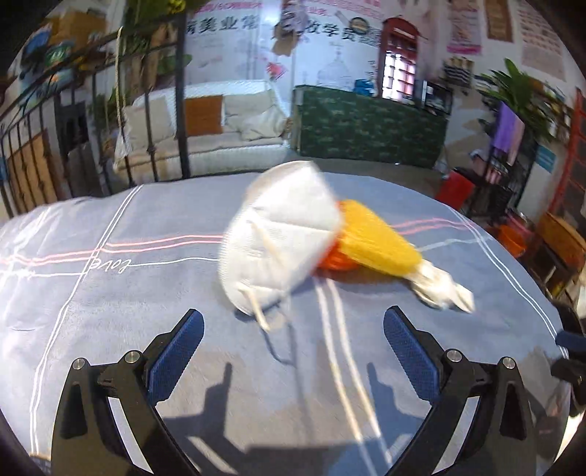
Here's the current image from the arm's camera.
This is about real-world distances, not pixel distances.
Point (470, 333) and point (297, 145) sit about 228cm from each other.
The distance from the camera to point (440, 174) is 231cm.
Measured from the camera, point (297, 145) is 215cm away.
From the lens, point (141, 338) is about 15cm away.
